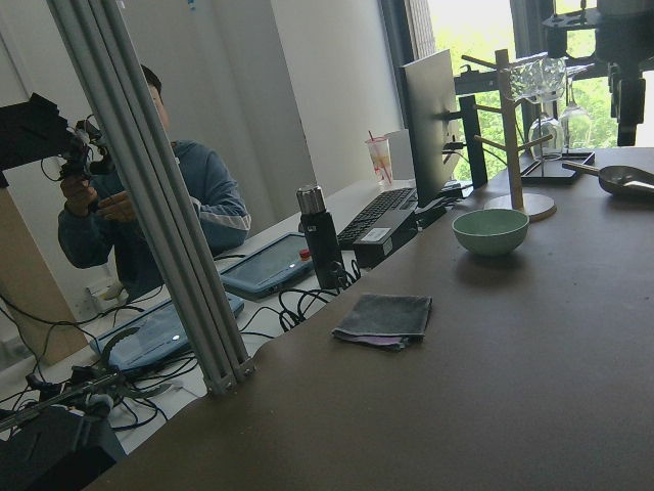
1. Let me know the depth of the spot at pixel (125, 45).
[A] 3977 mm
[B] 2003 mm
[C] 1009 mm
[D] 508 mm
D
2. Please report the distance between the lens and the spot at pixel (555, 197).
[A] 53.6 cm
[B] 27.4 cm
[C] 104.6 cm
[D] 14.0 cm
C
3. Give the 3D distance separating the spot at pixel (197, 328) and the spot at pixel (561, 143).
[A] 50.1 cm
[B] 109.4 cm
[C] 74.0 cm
B
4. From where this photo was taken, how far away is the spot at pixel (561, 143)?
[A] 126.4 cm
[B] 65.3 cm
A
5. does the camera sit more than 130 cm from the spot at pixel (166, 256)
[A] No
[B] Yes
A
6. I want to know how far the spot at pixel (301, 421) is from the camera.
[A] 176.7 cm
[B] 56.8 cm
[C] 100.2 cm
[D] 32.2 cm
B
